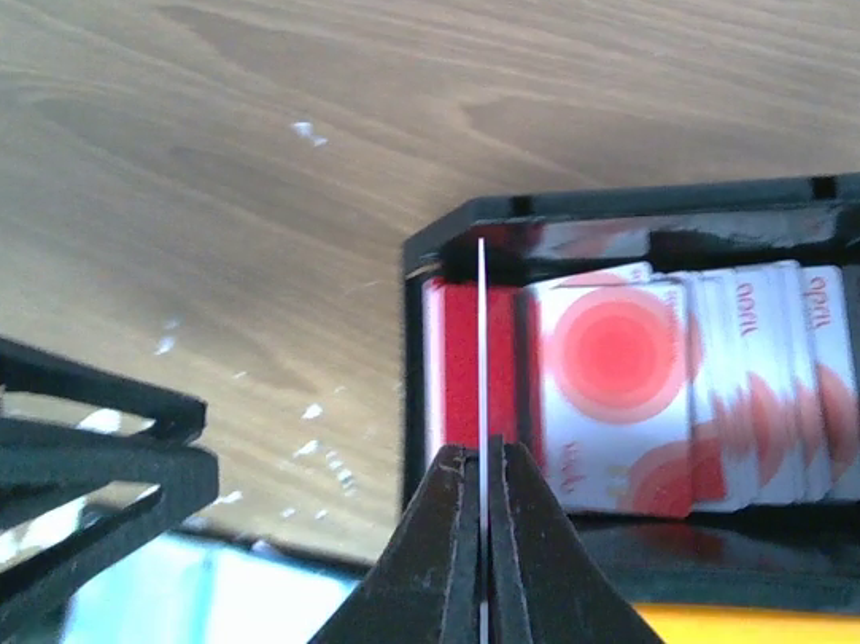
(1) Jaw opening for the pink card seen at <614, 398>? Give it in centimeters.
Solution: About 5.6 cm
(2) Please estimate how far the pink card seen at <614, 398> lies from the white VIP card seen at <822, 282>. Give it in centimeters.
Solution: About 9.0 cm
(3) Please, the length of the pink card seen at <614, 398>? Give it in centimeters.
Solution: About 8.5 cm
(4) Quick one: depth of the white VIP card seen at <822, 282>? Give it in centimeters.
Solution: About 23.4 cm
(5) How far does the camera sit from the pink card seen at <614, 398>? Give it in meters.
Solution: About 0.240 m
